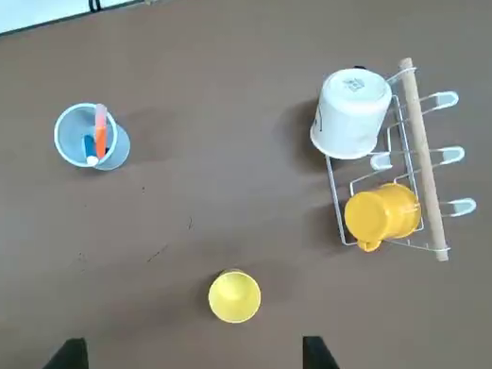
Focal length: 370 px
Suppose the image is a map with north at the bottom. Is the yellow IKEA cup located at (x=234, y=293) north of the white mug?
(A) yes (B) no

A

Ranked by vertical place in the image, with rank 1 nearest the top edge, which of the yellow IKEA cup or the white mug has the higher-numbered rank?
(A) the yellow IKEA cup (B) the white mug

A

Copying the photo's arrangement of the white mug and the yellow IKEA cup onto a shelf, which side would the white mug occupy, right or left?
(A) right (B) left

A

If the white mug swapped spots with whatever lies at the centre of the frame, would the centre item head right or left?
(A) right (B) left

A

